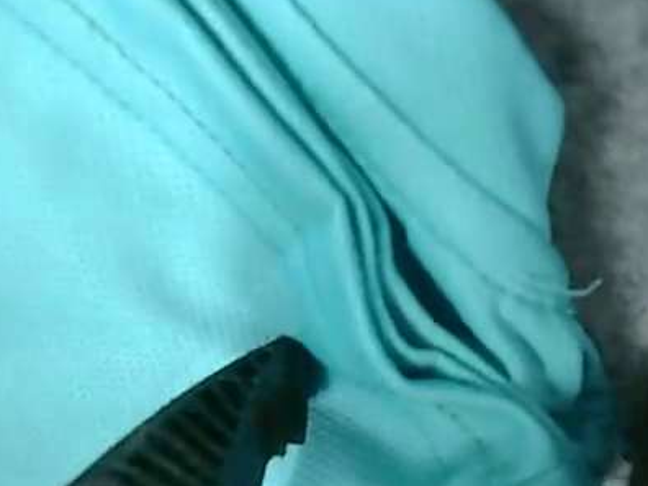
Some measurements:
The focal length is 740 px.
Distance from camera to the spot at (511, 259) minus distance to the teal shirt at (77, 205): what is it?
-0.024 metres

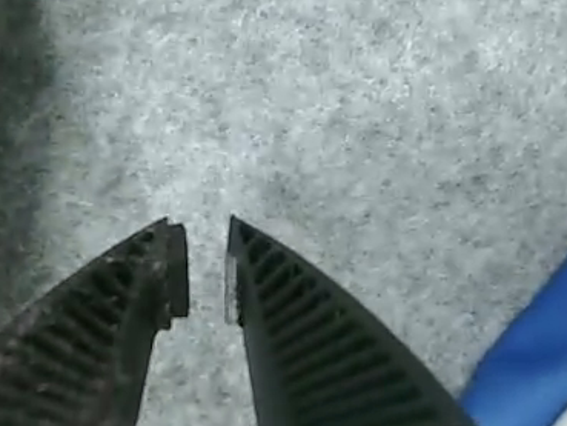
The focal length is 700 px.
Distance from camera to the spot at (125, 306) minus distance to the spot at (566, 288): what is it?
-0.048 metres

